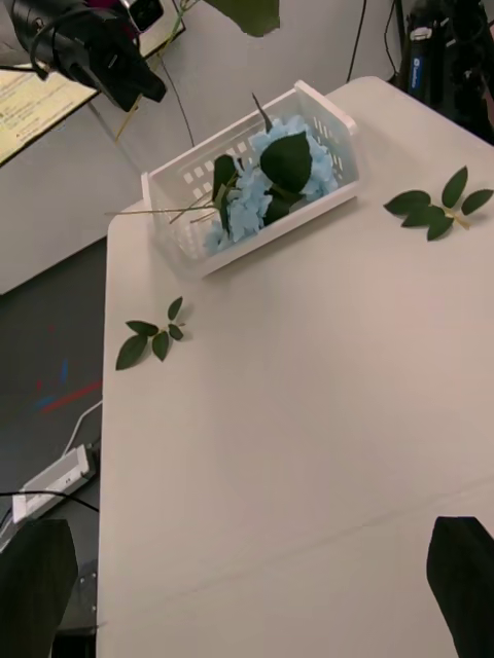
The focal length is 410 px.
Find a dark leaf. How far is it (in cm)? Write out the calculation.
Position in the image: (131, 351)
Edges: (122, 370), (139, 336)
Apparent size = sqrt((139 - 122)^2 + (370 - 336)^2) = 38 px
Physical size ≈ 6.4 cm
Distance = focal length * physical size / apparent size = 410 * 6.4 / 38 = 69.1 cm
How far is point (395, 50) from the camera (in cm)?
237.0
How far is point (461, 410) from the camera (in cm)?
41.8
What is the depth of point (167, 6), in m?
1.899
